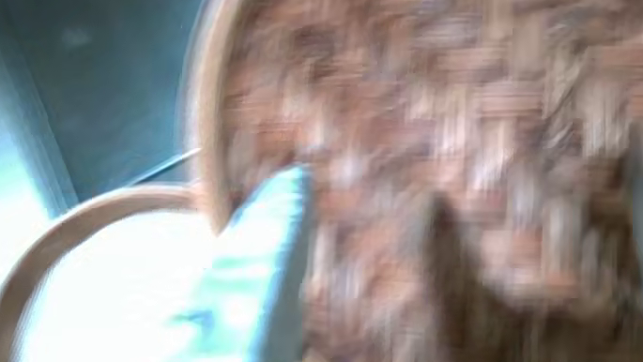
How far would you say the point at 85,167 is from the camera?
1.847ft

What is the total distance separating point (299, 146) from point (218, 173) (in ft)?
0.111

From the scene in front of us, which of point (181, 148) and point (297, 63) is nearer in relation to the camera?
point (297, 63)

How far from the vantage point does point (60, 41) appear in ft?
1.933

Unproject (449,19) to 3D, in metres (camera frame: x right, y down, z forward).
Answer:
(0.048, -0.060, 0.224)

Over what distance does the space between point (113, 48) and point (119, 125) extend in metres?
0.070

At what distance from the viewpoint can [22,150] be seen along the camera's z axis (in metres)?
0.583

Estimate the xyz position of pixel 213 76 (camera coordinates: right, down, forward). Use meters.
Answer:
(-0.041, -0.041, 0.253)

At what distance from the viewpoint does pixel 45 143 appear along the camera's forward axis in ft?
1.894

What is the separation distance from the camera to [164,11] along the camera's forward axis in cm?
56.4

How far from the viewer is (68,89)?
57.9 centimetres

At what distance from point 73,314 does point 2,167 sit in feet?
0.502

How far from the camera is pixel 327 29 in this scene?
245 mm

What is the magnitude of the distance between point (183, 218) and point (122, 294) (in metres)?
0.079

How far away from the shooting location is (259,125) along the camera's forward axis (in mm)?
251

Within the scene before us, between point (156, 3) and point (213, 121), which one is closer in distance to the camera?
point (213, 121)

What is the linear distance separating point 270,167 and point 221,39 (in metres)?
0.055

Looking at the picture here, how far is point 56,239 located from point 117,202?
60 millimetres

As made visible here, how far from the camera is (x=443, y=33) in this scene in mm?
225

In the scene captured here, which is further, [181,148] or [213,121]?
[181,148]

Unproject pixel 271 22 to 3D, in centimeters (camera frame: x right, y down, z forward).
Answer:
(-1.9, -6.4, 25.4)
